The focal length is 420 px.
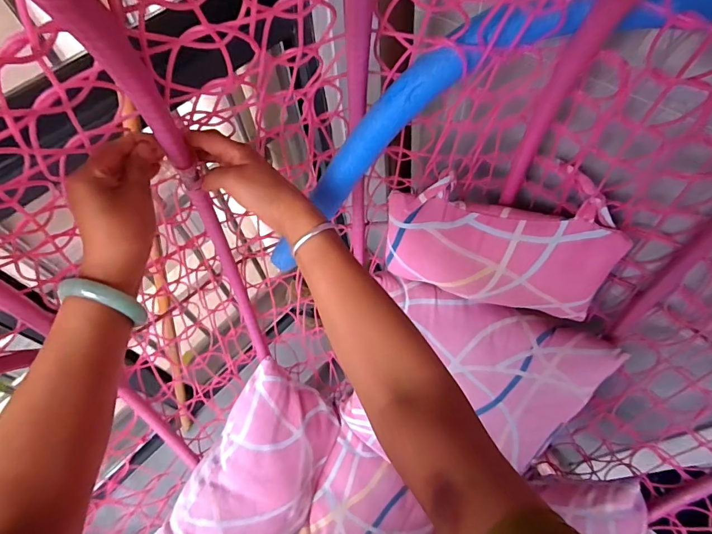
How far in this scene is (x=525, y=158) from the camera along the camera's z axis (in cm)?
52.4

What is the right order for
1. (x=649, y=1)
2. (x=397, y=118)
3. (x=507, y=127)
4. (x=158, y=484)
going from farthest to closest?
1. (x=158, y=484)
2. (x=507, y=127)
3. (x=397, y=118)
4. (x=649, y=1)

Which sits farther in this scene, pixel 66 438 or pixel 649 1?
pixel 66 438

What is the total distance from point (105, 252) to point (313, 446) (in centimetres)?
57.7

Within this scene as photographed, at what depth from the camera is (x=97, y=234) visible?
318mm

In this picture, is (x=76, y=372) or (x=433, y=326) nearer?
(x=76, y=372)

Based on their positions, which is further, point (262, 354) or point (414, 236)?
point (262, 354)

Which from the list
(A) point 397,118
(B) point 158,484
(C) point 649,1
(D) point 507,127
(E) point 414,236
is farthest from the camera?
(B) point 158,484

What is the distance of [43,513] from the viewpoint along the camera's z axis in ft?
0.817

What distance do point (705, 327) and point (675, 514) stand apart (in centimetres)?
30.4

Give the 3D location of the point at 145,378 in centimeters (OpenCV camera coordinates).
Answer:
(-32.2, 17.0, 63.8)

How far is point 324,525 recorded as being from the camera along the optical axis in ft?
2.505

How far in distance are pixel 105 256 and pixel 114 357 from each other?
0.077m

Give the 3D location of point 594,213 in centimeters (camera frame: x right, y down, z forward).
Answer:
(29.5, -6.7, 51.6)

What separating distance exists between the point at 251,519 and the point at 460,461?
1.869ft

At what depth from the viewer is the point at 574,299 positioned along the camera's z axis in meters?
0.605

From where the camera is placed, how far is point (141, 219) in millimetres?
334

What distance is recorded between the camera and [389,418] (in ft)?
1.108

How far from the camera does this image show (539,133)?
0.467 metres

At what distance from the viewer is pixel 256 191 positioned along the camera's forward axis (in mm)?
390

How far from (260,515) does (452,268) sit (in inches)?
20.59

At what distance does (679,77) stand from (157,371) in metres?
0.708

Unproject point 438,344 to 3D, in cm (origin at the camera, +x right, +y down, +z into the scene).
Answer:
(14.3, 13.5, 72.5)
